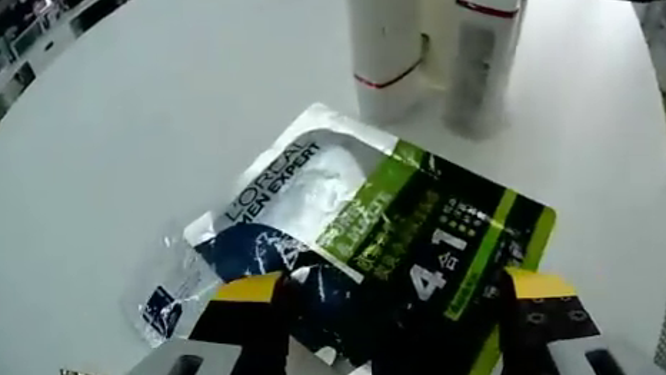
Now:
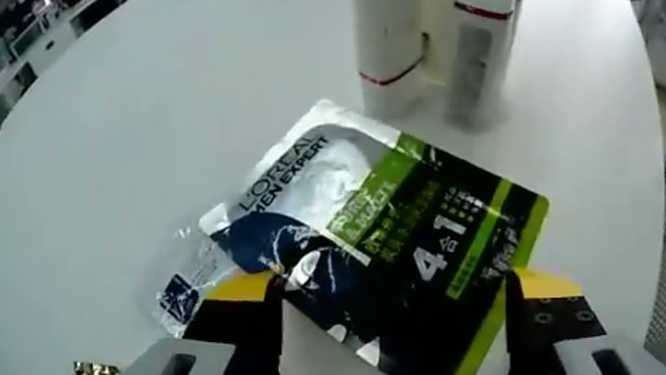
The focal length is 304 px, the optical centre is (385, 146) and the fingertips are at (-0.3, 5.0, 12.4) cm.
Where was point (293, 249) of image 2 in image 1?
[280, 264]
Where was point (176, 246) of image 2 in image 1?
[161, 255]
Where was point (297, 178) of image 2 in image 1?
[287, 187]
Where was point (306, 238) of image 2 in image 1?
[295, 252]
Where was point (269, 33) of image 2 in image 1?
[264, 35]
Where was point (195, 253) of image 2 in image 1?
[180, 264]
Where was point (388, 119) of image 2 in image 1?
[384, 125]
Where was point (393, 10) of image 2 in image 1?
[391, 9]
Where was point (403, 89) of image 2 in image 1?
[401, 93]
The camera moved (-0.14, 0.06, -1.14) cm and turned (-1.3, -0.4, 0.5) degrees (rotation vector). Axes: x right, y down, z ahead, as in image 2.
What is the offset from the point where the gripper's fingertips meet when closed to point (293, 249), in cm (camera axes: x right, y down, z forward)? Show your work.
In image 1: (280, 264)
Lens distortion: too large to triangulate
Estimated depth ≈ 13.9 cm
Right of the camera ≈ -4.5 cm
Down from the camera ≈ 5.1 cm
Offset = (right, down, depth) - fingertips = (-4.5, 5.1, 13.9) - (-0.3, 5.0, 12.4) = (-4.2, 0.1, 1.5) cm
If I closed now, would that point be between the fingertips? maybe
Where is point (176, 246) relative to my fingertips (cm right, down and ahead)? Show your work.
In image 1: (161, 255)
Lens distortion: too large to triangulate
Estimated depth ≈ 13.9 cm
Right of the camera ≈ -12.2 cm
Down from the camera ≈ 5.8 cm
Offset = (right, down, depth) - fingertips = (-12.2, 5.8, 13.9) - (-0.3, 5.0, 12.4) = (-11.9, 0.8, 1.5) cm
If I closed now, would that point be between the fingertips? no
